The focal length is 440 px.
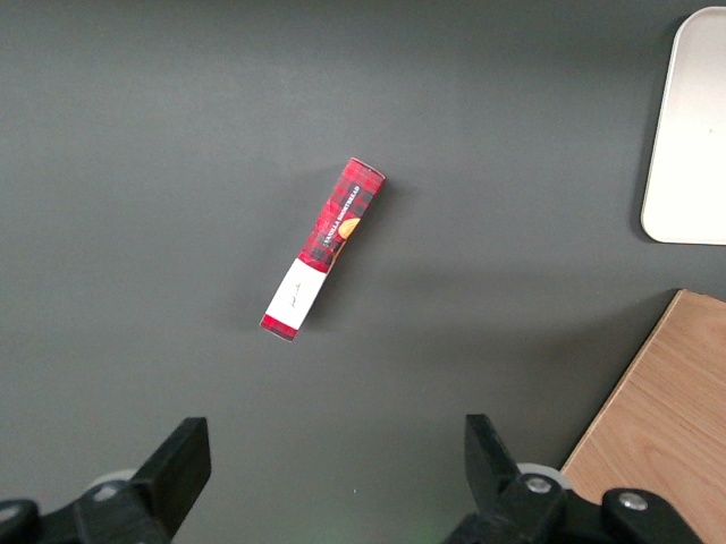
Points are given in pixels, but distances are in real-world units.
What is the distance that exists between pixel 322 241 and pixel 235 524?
0.474 m

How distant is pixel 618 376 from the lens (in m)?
0.606

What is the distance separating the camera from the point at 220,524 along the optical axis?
0.659 meters

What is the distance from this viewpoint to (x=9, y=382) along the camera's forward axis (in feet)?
1.962

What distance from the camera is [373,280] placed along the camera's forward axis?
57.1cm

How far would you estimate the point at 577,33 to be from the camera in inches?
19.82

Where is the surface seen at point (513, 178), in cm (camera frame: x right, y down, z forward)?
(18.2, -12.3, 54.3)

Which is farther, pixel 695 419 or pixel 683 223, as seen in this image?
pixel 683 223

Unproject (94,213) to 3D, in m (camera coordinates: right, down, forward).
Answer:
(-0.340, -0.081, 0.548)

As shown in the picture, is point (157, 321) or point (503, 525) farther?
point (157, 321)

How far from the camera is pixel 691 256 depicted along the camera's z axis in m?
0.571

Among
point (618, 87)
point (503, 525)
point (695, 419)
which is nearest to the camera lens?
point (503, 525)

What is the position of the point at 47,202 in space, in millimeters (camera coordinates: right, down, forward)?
(-397, -94, 544)

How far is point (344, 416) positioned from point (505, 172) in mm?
389

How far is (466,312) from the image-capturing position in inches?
22.91

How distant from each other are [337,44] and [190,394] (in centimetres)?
49.0

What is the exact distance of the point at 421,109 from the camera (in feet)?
1.713

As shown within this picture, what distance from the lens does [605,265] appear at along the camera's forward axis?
57.1 cm

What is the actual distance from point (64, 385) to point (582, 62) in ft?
2.571

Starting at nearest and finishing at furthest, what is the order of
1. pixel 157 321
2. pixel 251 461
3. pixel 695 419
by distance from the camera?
pixel 695 419, pixel 157 321, pixel 251 461

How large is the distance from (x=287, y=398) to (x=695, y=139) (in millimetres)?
614

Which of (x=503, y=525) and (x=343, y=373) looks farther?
(x=343, y=373)

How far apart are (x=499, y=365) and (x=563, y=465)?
0.195 m
